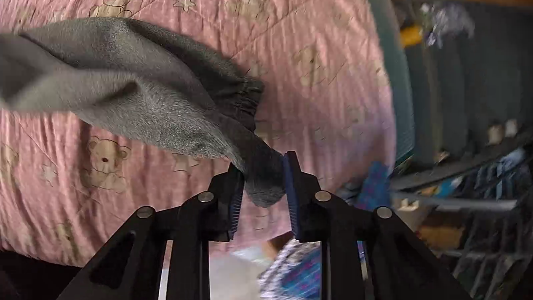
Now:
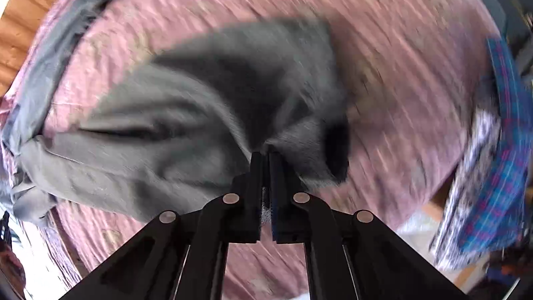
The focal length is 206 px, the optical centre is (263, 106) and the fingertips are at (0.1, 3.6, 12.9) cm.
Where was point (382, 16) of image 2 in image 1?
[304, 102]
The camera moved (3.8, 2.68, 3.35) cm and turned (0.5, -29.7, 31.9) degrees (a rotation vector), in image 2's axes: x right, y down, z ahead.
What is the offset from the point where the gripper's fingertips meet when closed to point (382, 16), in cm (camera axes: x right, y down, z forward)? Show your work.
Match in image 1: (304, 102)
Lens distortion: too large to triangulate
Depth by eye: about 16.4 cm
Right of the camera: about 11.7 cm
Down from the camera: about -8.8 cm
Offset = (right, down, depth) - fingertips = (11.7, -8.8, 16.4) - (0.1, 3.6, 12.9) = (11.6, -12.4, 3.5) cm
Is that point where the fingertips would close? no
